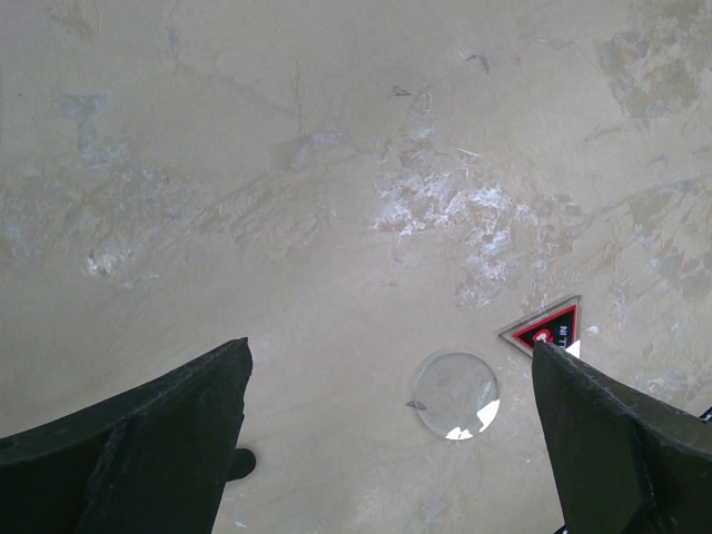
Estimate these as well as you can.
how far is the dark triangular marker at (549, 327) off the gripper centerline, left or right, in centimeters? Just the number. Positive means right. 11
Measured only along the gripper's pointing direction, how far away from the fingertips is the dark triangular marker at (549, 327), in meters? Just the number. 0.13
